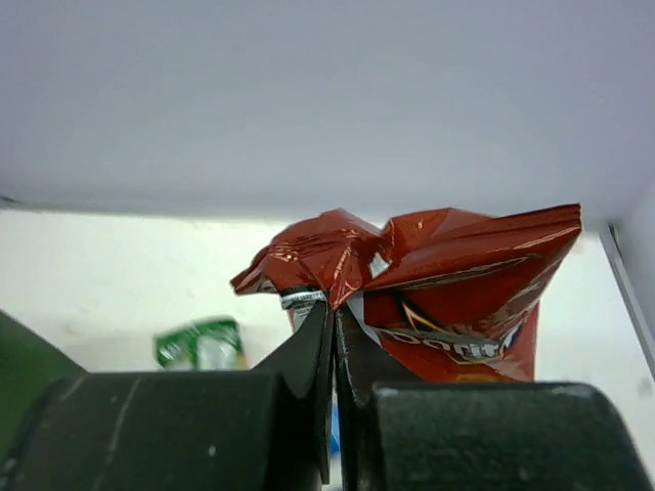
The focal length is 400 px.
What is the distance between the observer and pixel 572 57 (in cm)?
47.5

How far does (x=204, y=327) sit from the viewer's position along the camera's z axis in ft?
1.736

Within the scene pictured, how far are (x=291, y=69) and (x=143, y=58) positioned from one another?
0.677ft

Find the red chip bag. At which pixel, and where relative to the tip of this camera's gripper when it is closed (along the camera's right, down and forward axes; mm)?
[461,292], offset (42, -5, -20)

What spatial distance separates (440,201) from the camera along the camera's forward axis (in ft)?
2.193

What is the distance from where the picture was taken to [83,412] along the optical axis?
0.032 metres

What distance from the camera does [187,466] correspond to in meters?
0.030

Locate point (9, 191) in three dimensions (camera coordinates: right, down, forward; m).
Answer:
(-0.660, -0.122, 0.804)

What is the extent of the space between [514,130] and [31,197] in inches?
35.69

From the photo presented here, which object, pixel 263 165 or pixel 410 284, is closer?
pixel 410 284

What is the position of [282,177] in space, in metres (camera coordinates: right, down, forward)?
(-0.089, -0.125, 0.677)

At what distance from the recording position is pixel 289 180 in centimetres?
68.1

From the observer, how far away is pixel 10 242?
72.2cm

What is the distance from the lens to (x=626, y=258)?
0.633 meters

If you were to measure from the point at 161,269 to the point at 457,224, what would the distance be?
0.617m

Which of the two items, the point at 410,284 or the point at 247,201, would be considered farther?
the point at 247,201

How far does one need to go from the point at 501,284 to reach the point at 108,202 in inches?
32.53

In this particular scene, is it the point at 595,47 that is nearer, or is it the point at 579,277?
the point at 595,47
